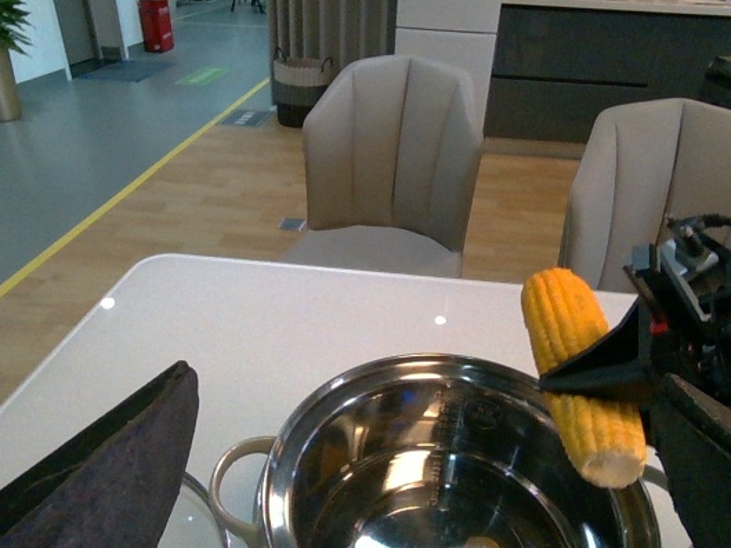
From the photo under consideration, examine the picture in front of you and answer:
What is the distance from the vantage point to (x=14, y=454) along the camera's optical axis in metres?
0.529

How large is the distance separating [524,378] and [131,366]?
452 mm

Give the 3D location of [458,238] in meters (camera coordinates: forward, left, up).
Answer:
(1.462, -0.245, 0.095)

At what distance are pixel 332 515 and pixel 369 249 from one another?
43.57 inches

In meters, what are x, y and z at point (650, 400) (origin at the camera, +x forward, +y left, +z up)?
(0.267, -0.139, -0.062)

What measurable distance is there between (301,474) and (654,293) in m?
0.242

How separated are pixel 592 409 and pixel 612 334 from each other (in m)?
0.040

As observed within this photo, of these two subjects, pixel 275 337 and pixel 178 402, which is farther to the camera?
pixel 275 337

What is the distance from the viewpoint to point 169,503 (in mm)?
91

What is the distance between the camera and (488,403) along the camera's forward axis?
421mm

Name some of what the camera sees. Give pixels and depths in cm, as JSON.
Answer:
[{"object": "dark grey wedge", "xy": [83, 483], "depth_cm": 6.9}]

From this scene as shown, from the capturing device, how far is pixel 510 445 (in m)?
0.419

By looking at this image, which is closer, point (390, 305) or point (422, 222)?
point (390, 305)

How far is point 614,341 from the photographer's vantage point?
0.916 feet

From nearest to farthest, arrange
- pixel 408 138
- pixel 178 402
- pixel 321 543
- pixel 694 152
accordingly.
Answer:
pixel 178 402 → pixel 321 543 → pixel 694 152 → pixel 408 138

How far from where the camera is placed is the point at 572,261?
1.137 m

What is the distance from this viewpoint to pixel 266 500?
337 mm

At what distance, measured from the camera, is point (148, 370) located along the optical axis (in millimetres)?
637
